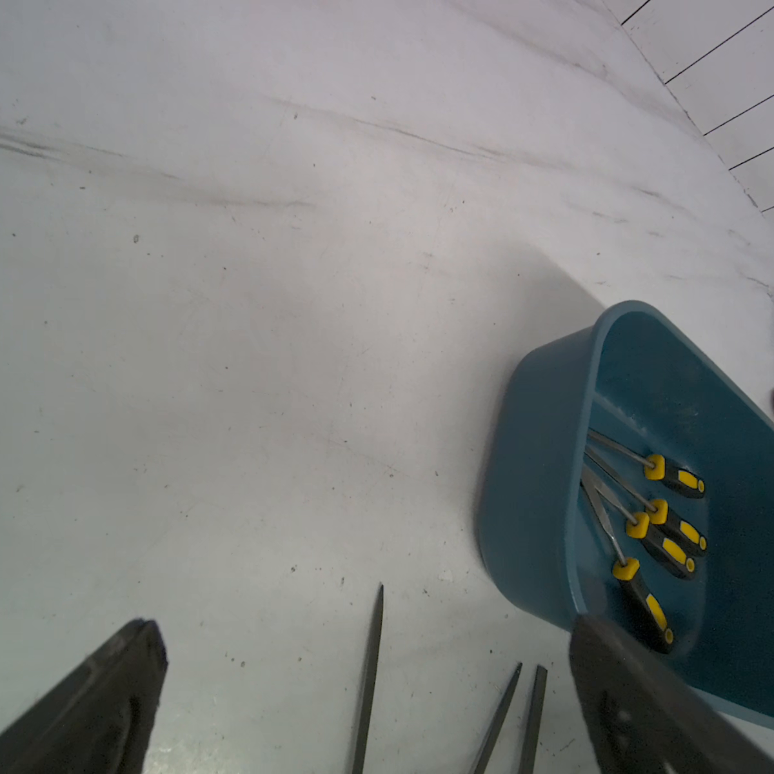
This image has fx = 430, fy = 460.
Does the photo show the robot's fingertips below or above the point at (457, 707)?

above

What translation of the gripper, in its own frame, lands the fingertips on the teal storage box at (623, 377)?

6.7 inches to the right, 1.2 inches down and 7.3 inches forward

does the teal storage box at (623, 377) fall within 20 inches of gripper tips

yes

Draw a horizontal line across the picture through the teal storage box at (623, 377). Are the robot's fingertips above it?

no

